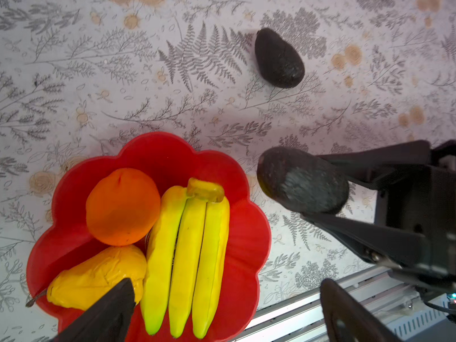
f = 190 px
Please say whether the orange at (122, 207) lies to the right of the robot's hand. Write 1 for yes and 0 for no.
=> 0
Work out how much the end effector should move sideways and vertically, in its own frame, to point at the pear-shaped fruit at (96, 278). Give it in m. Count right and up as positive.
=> (-0.127, -0.077)
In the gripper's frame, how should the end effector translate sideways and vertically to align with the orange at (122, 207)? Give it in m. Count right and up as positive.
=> (-0.107, -0.026)
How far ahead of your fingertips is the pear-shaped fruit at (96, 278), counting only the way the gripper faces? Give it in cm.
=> 6.4
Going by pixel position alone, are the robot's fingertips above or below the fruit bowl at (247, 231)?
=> below
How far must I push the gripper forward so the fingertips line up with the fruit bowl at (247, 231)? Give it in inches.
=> 5.2
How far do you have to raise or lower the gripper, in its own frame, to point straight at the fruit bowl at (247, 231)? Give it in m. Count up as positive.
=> -0.084
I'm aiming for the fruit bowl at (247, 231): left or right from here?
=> right
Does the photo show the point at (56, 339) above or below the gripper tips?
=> below
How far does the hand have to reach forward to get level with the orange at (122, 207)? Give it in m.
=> 0.101
